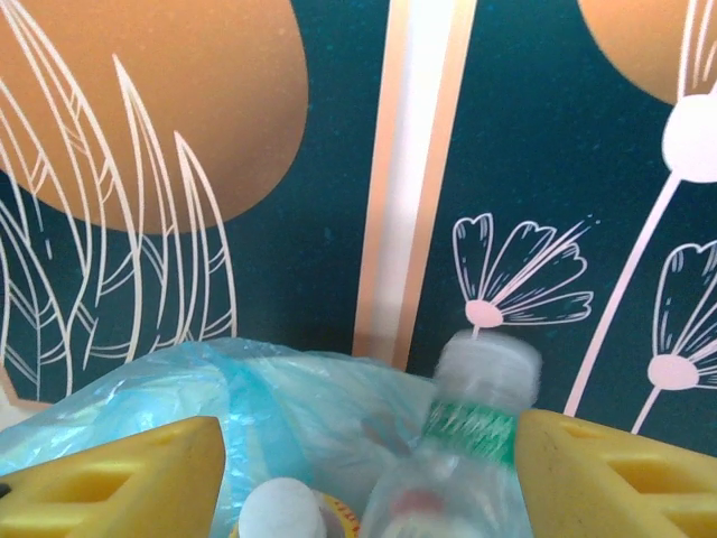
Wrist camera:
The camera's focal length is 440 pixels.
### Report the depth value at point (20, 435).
~0.169m

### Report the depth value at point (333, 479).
~0.242m

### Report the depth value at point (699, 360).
~0.314m

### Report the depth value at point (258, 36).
~0.235m

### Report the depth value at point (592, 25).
~0.217m

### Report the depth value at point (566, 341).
~0.316m

